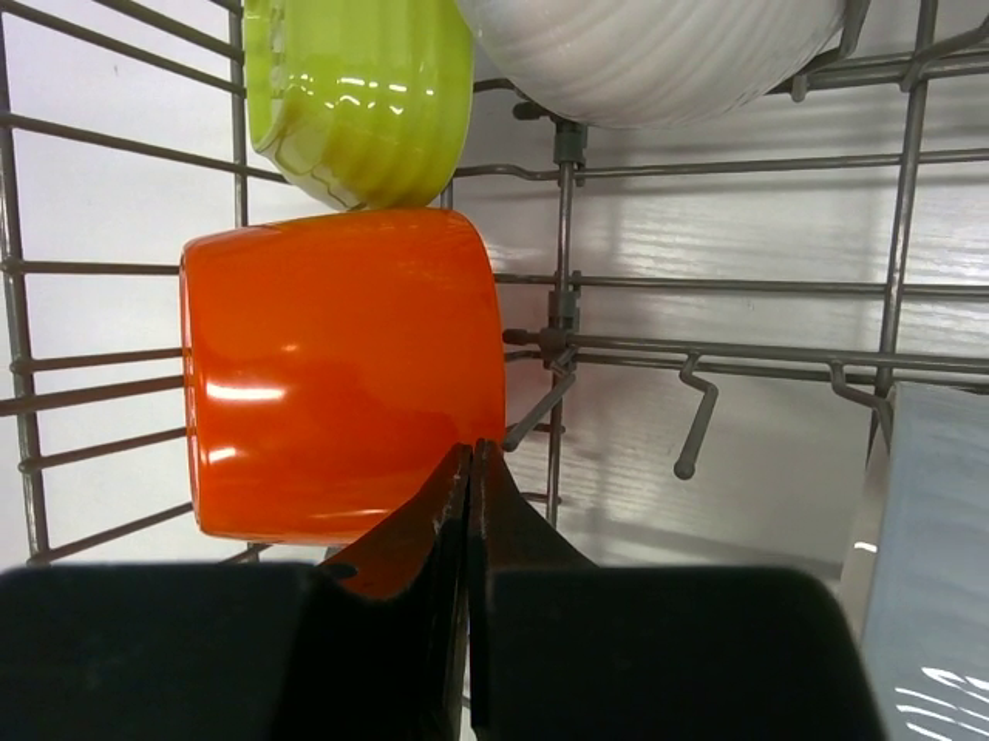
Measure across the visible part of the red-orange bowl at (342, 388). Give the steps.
Real size ≈ 8.2 cm
Opposite edges: (184, 390), (504, 367)
Apparent size = √((504 - 184)² + (390 - 367)²) = 321 px
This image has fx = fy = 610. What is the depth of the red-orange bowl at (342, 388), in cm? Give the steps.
Distance = focal length · real size / apparent size = 610 · 8.2 / 321 = 15.6 cm
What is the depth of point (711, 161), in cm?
23.4
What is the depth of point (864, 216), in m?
0.211
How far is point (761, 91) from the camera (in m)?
0.148
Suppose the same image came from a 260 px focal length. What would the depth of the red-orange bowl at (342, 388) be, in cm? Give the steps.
Distance = focal length · real size / apparent size = 260 · 8.2 / 321 = 6.6 cm
